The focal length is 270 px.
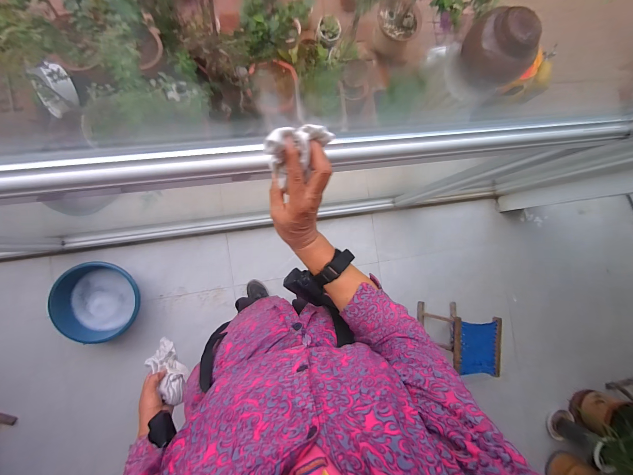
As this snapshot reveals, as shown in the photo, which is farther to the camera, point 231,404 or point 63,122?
point 63,122

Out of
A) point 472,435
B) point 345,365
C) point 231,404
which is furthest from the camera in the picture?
point 345,365

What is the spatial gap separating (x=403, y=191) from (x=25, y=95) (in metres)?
2.17

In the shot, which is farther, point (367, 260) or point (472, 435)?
point (367, 260)

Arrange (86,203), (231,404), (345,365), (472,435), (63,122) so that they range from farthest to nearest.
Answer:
(63,122), (86,203), (345,365), (231,404), (472,435)

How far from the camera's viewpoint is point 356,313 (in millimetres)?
398

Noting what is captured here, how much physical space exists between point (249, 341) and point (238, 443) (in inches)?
7.37

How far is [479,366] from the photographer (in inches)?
48.89

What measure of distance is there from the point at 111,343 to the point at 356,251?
1443mm

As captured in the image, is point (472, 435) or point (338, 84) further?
point (338, 84)

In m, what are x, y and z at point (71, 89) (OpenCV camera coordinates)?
(-1.269, -0.764, 1.376)

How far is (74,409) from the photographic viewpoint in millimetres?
1400

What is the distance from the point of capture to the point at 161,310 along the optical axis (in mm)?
1407

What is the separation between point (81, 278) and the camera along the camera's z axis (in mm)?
1254

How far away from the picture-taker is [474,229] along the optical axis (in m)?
1.66

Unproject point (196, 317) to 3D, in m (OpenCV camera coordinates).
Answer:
(-0.634, 0.419, 1.401)

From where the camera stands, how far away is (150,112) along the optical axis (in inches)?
40.31

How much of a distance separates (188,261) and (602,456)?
2548 mm

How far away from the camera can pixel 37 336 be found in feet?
4.40

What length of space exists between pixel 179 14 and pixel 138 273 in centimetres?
117.0

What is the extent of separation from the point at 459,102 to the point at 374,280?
1.39 metres

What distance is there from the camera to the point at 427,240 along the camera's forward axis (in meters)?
1.60

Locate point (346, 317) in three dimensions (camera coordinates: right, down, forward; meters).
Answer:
(0.047, 0.124, 0.412)
